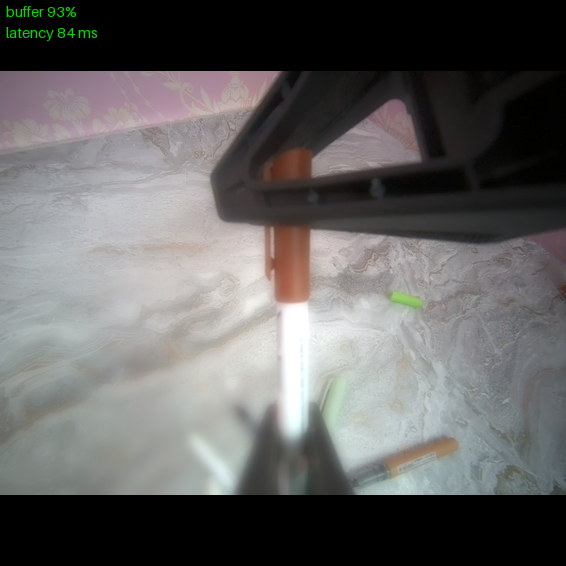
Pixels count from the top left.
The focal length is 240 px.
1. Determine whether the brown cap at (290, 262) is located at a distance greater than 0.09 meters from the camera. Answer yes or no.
no
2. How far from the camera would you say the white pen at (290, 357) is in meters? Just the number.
0.075
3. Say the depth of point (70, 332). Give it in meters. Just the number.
0.227
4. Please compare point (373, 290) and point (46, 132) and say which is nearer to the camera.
point (373, 290)
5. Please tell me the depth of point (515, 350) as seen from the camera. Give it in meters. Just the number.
0.296
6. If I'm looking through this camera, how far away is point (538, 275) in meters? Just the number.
0.381
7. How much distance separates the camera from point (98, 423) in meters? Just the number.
0.197
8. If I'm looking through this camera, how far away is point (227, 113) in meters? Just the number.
0.465
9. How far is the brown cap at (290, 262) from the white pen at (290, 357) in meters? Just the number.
0.028
